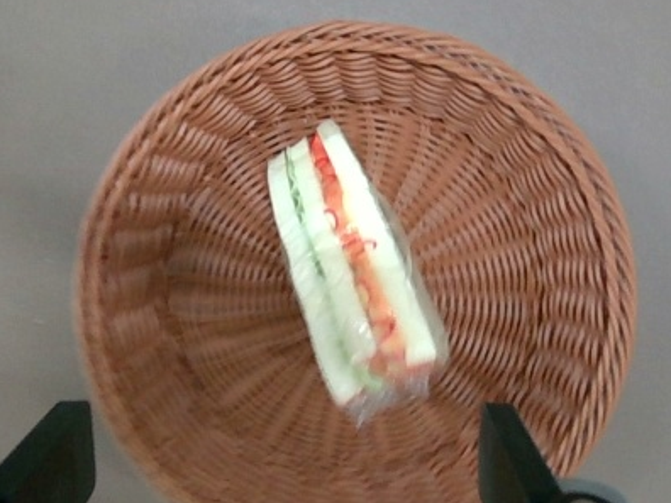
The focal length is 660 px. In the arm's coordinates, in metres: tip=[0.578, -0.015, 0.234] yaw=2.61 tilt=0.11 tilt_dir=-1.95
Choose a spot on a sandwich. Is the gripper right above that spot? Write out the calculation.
Sandwich: at (353, 261)
Where the gripper would land: (316, 305)
Error right in the picture ≈ 0.017 m
Error up in the picture ≈ 0.019 m
Picture right, in the arm's axes = (cos(yaw), sin(yaw)) = (cos(2.61), sin(2.61)) = (-0.862, 0.507)
Picture up, in the arm's axes = (-sin(yaw), cos(yaw)) = (-0.507, -0.862)
Move = error right × picture right + error up × picture up = 0.017 × (-0.862, 0.507) + 0.019 × (-0.507, -0.862) = (-0.024, -0.008) m
Goal = tip + move = (0.578, -0.015) + (-0.024, -0.008) = (0.554, -0.023) m
Distance to move = √((-0.024)² + (-0.008)²) = 0.025 m
Lined up (within 0.02 m)? 0.025 ≥ 0.02, so no
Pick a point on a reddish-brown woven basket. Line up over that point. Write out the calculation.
Reddish-brown woven basket: at (173, 297)
Where the gripper would land: (316, 305)
Error right in the picture ≈ -0.088 m
Error up in the picture ≈ -0.014 m
Picture right, in the arm's axes = (cos(yaw), sin(yaw)) = (cos(2.61), sin(2.61)) = (-0.862, 0.507)
Picture up, in the arm's axes = (-sin(yaw), cos(yaw)) = (-0.507, -0.862)
Move = error right × picture right + error up × picture up = -0.088 × (-0.862, 0.507) + (-0.014) × (-0.507, -0.862) = (0.083, -0.033) m
Goal = tip + move = (0.578, -0.015) + (0.083, -0.033) = (0.661, -0.048) m
Distance to move = √(0.083² + (-0.033)²) = 0.089 m
Lined up before the move (within 0.02 m)? 0.089 ≥ 0.02, so no
